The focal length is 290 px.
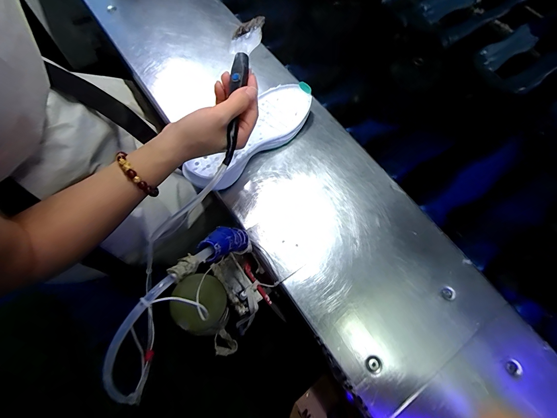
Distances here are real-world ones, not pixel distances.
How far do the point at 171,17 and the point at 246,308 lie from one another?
1.909 ft

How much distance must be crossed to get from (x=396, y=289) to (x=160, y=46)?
586 millimetres

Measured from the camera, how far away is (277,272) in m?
0.378

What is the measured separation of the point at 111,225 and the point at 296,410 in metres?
0.347

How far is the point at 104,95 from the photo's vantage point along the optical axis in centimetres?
37.1

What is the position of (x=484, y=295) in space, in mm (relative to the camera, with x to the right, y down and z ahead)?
(272, 114, 378)

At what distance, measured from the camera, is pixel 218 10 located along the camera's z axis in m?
0.590

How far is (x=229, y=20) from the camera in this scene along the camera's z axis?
0.576 metres

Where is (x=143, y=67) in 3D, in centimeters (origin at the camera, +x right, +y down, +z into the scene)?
(-24.2, -25.3, 51.2)

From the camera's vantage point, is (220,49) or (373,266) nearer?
(373,266)

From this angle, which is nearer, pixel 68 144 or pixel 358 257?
pixel 68 144

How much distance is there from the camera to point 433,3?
743mm

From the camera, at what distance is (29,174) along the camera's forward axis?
0.970 feet

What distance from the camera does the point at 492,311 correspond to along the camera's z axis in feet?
1.211

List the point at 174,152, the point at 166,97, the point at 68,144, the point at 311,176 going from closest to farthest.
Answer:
the point at 174,152
the point at 68,144
the point at 311,176
the point at 166,97

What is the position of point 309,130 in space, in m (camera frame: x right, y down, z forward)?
(0.052, -0.132, 0.481)

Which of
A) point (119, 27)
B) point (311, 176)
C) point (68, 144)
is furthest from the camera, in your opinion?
point (119, 27)

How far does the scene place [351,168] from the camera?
0.455m

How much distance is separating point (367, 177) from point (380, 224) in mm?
79

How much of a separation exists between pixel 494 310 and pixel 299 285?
25.3 cm

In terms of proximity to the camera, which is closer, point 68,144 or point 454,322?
point 68,144

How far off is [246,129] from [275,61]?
0.289m

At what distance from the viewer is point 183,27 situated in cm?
56.5
